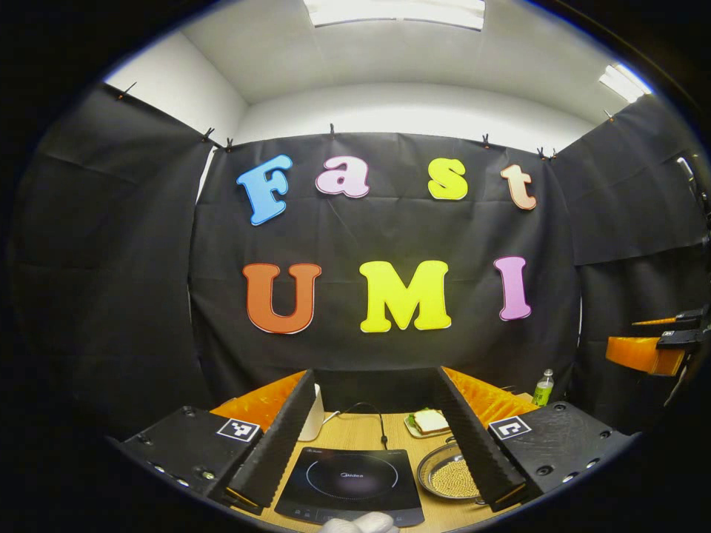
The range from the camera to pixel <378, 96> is 1.15 m.
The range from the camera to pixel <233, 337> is 0.79 m.
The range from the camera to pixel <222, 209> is 0.87 m.
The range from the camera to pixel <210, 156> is 0.91 m.
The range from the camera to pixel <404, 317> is 0.81 m.
